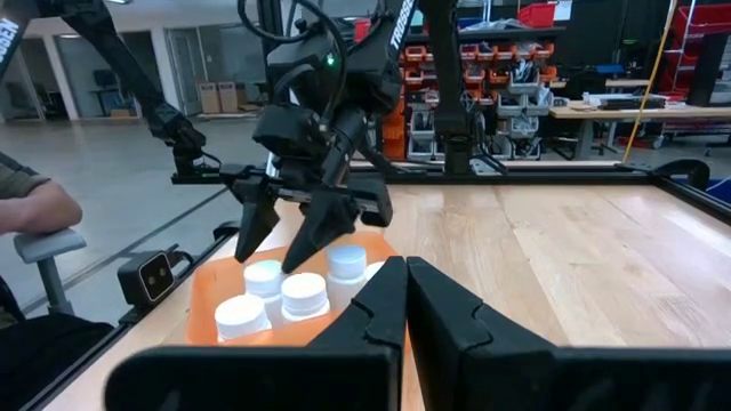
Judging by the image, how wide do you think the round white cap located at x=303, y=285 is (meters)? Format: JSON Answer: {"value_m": 0.035}
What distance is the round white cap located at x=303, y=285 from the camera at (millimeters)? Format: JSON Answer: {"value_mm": 306}
